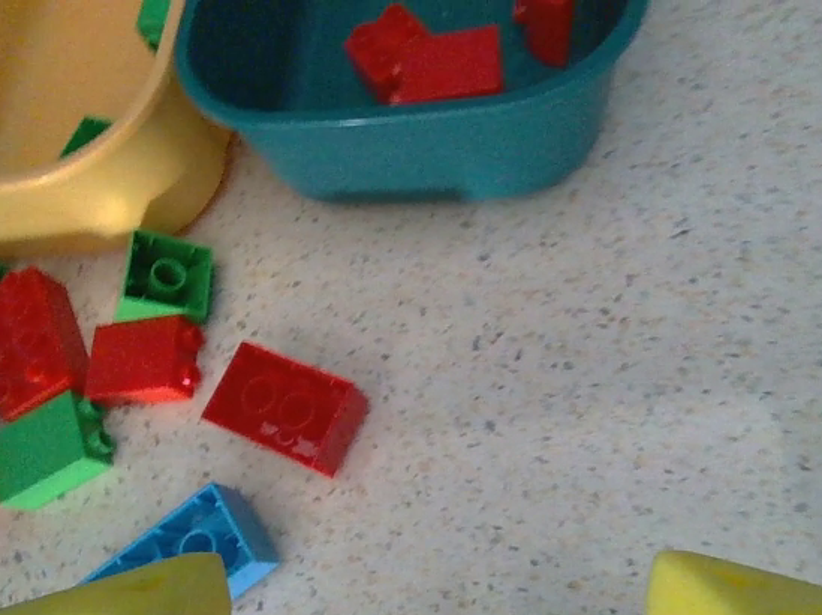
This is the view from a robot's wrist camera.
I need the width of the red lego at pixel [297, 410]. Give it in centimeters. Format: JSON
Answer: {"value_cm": 3}
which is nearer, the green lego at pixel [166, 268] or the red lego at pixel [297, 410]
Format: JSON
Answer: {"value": "red lego"}
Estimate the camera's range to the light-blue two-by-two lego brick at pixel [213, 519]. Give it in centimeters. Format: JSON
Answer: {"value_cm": 20}
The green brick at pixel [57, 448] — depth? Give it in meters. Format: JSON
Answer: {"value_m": 0.22}
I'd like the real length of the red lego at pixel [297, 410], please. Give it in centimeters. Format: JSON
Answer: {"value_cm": 5}
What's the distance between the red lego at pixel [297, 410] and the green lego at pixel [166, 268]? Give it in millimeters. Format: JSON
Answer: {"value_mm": 91}
